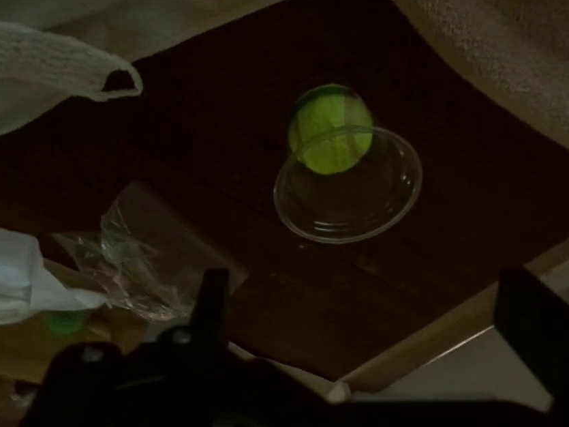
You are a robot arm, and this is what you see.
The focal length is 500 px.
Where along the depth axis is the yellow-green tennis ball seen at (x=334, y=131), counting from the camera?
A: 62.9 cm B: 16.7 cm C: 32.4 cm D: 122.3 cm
C: 32.4 cm
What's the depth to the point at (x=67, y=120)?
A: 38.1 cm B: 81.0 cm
A: 38.1 cm
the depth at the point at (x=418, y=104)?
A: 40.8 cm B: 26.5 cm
A: 40.8 cm
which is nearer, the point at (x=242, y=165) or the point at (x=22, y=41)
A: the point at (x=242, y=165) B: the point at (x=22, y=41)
B: the point at (x=22, y=41)
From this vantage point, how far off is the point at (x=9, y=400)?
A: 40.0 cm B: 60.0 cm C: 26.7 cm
B: 60.0 cm
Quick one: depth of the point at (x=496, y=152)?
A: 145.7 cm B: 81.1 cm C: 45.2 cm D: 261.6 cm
C: 45.2 cm
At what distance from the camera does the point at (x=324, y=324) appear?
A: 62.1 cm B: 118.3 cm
A: 62.1 cm
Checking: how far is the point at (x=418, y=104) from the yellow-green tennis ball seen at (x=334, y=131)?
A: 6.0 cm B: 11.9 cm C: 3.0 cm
B: 11.9 cm
